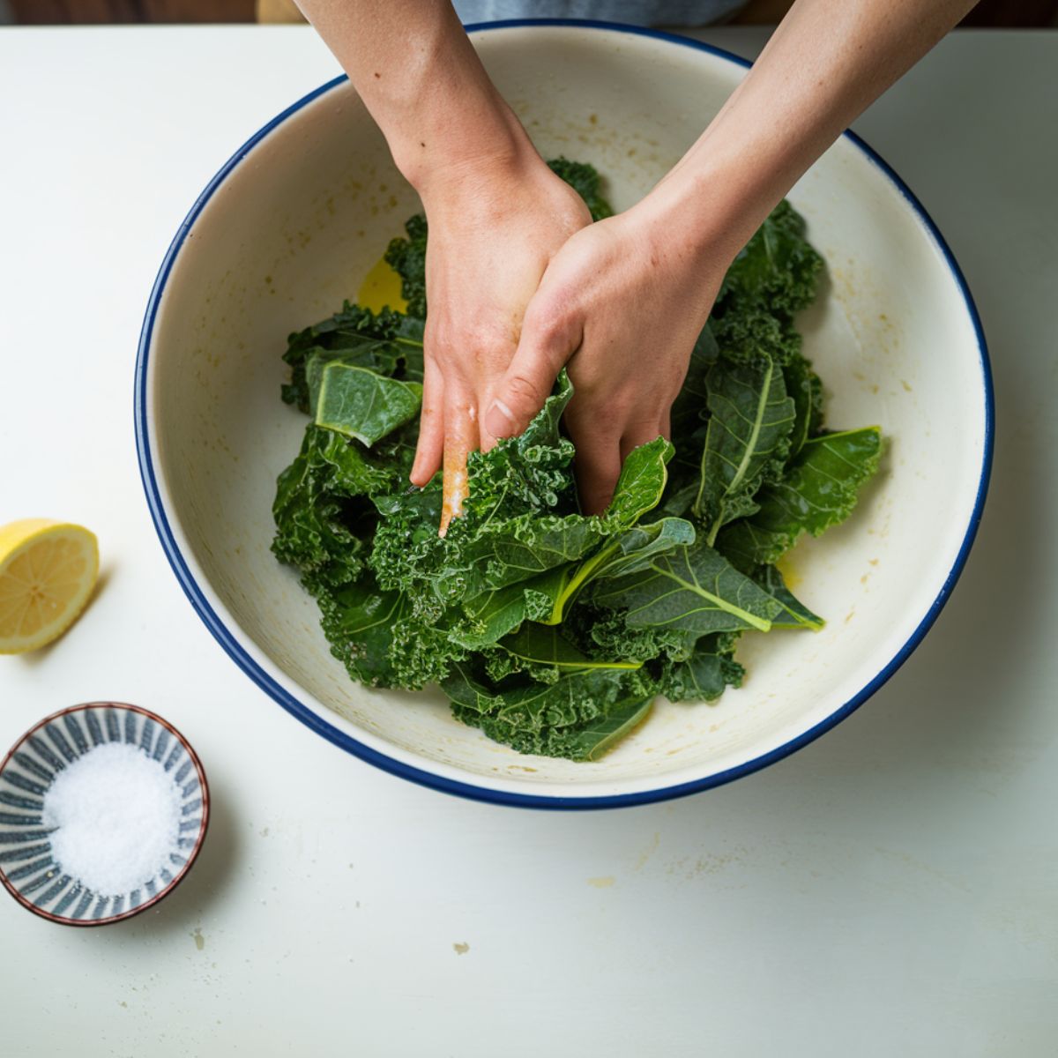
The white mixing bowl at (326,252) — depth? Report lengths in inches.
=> Maybe 28.8 inches.
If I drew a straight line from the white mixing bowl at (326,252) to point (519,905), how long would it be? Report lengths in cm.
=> Best guess: 32.1 centimetres.
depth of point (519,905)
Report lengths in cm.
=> About 70.2 centimetres.
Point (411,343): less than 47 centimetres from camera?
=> no
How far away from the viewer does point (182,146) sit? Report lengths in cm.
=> Looks like 76.1 centimetres.
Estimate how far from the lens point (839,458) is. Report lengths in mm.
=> Close to 692 millimetres.
